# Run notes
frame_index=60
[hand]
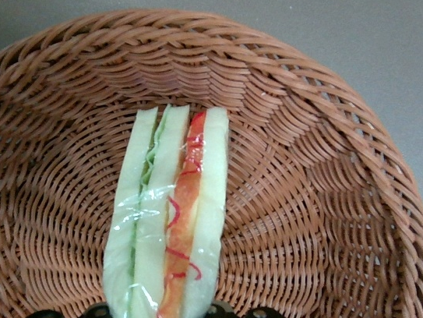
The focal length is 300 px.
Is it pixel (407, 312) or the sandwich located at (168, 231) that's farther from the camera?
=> pixel (407, 312)
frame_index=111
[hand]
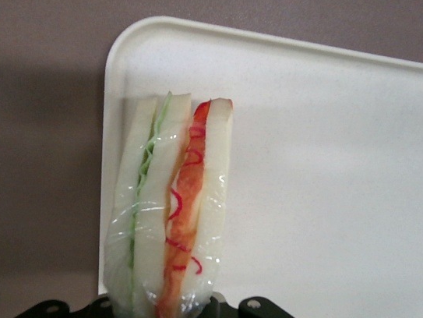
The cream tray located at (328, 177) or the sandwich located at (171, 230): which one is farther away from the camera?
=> the cream tray
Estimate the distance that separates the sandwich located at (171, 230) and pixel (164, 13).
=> about 13.4 centimeters
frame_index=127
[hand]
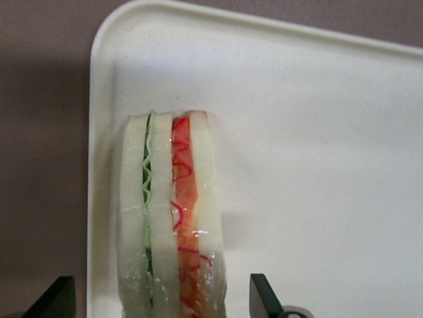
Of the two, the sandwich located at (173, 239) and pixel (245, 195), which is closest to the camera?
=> the sandwich located at (173, 239)
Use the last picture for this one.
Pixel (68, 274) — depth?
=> about 20.8 centimeters
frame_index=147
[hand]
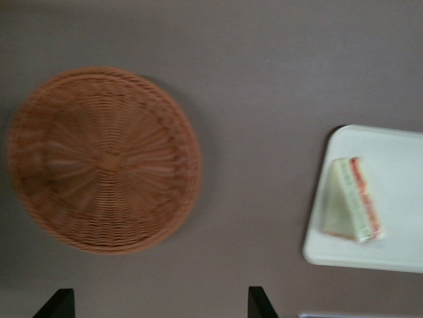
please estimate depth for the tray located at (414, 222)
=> about 56.7 centimeters
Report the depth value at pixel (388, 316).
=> about 61.6 centimeters
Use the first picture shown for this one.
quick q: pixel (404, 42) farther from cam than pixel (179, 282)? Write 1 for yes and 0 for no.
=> 1
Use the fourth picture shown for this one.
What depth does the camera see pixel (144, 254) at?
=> about 55.2 centimeters
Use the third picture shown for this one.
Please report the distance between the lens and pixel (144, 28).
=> about 16.6 centimeters
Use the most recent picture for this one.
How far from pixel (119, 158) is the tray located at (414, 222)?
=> about 55.1 centimeters
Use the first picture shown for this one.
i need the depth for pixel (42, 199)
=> about 20.2 centimeters
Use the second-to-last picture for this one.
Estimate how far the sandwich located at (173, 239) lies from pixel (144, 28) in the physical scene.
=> about 11.2 centimeters
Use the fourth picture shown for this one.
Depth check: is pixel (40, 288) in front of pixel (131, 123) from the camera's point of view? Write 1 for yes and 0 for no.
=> 0
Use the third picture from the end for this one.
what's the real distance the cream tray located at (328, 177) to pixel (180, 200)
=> about 15.0 centimeters
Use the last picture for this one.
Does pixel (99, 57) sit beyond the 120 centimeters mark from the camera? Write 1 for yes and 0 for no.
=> 0
